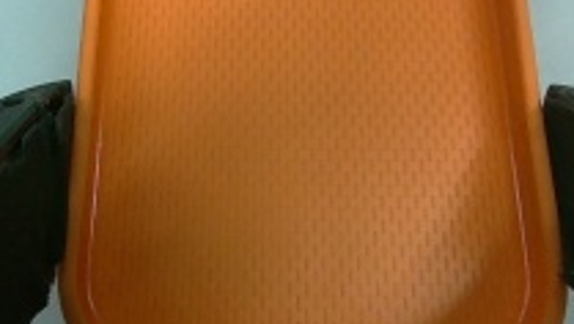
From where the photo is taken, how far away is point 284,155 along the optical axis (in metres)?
0.094

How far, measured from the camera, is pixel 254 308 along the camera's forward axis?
3.50 inches

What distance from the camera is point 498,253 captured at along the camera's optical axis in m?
0.094

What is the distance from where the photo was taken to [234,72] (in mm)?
96

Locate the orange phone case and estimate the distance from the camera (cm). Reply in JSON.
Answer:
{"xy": [306, 83], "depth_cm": 9.6}

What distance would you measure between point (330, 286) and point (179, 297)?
0.022 meters

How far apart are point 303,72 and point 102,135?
33mm

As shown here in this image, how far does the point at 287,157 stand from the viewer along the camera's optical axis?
0.094m

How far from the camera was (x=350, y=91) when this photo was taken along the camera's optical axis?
9.6 cm

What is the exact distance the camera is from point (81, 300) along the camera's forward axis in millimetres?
84

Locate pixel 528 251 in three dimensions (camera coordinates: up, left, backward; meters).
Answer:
(-0.013, -0.036, -0.093)

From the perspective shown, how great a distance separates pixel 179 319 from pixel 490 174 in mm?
52

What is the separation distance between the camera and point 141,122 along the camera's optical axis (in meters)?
0.093

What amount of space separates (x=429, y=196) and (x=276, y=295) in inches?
1.10

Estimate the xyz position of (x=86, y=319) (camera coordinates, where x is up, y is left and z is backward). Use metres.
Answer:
(-0.022, 0.028, -0.083)
